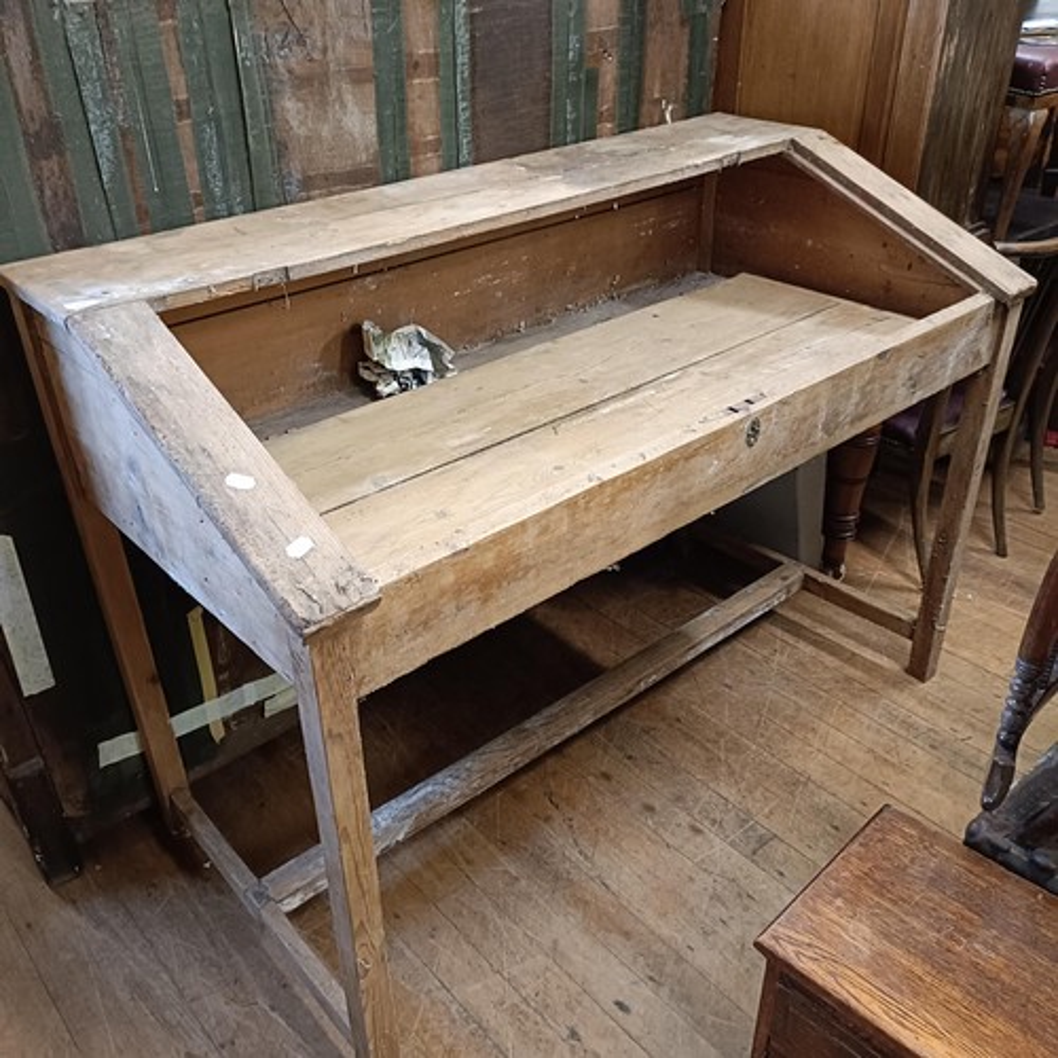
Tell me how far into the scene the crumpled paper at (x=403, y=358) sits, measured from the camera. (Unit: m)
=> 2.704 m from the camera.
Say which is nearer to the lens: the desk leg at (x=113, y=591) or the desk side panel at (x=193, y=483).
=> The desk side panel, it seems.
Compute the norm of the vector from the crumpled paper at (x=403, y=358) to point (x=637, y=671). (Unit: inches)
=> About 29.9 in.
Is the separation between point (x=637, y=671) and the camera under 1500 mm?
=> No
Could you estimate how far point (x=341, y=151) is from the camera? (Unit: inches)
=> The depth is 103.3 in.
